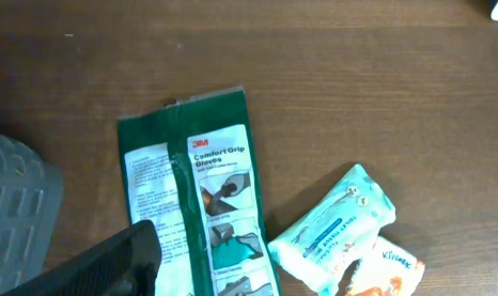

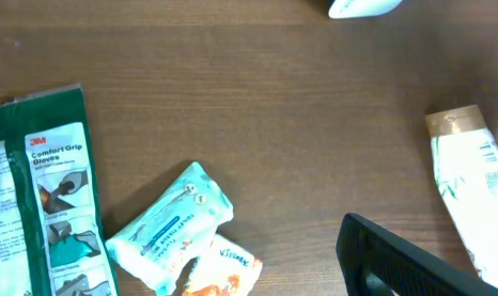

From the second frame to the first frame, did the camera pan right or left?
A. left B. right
A

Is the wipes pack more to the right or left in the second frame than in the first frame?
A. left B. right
A

